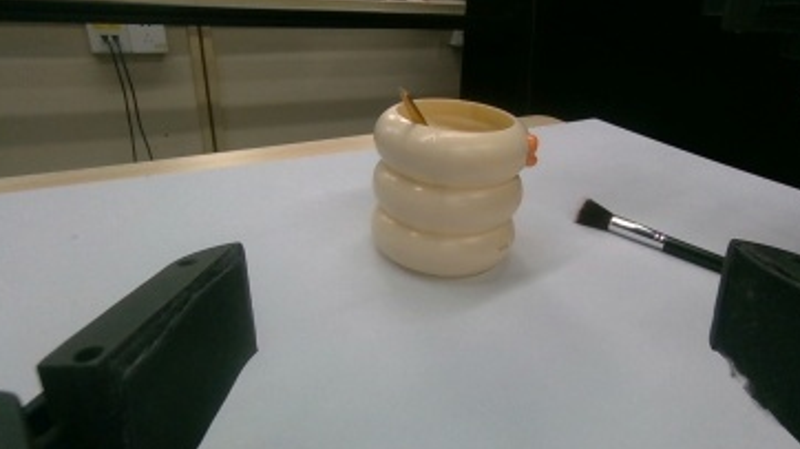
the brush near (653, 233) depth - 38.4 cm
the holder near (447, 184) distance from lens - 28.4 cm
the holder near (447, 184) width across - 9.4 cm
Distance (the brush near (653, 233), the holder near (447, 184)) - 19.8 cm
